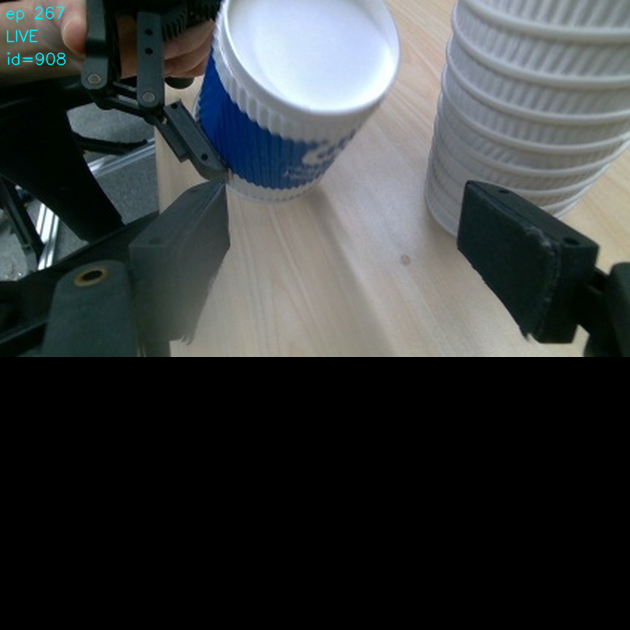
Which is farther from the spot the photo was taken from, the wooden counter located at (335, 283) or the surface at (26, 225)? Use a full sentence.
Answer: Depth comparison of the wooden counter located at (335, 283) and the surface at (26, 225): the farther is the surface at (26, 225).
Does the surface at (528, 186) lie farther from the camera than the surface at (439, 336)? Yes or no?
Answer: No.
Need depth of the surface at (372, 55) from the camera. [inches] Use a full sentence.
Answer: The surface at (372, 55) has a depth from the camera of 4.0 in.
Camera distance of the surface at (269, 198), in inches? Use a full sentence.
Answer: The surface at (269, 198) lies at roughly 6.1 in from the camera.
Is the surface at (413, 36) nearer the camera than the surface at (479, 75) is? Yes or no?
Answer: No.
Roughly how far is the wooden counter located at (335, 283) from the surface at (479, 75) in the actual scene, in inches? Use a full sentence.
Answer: The segment joining the wooden counter located at (335, 283) and the surface at (479, 75) has a length of 5.4 in.
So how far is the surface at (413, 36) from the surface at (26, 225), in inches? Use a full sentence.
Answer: The distance separating the surface at (413, 36) and the surface at (26, 225) is roughly 51.0 in.
